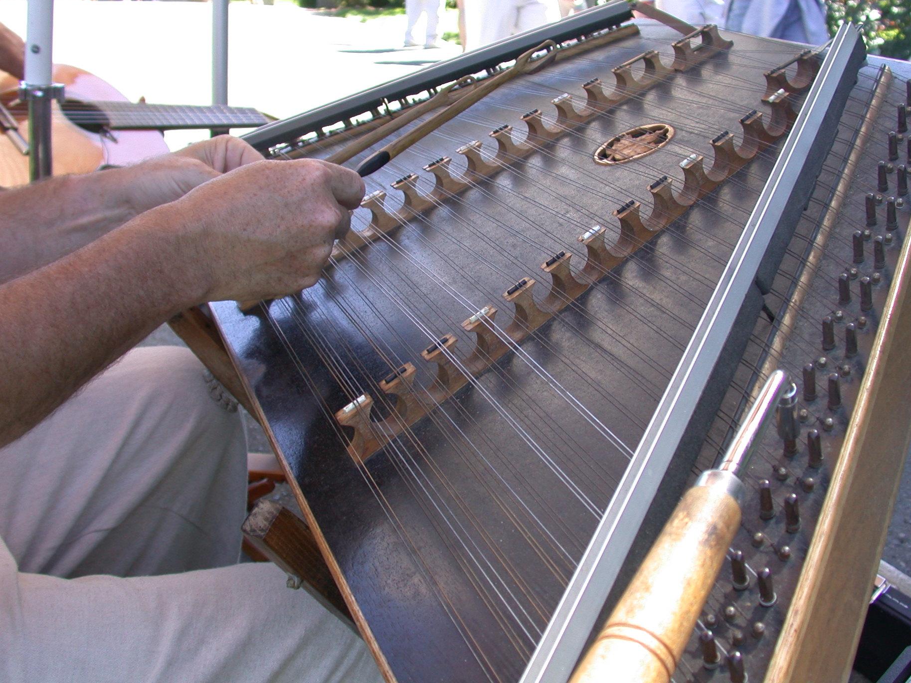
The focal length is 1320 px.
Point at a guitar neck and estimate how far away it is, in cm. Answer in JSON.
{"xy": [167, 115], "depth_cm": 183.9}
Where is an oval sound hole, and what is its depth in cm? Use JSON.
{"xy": [633, 144], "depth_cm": 125.5}
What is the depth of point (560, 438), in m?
0.97
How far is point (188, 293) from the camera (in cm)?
103.0
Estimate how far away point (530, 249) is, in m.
1.14
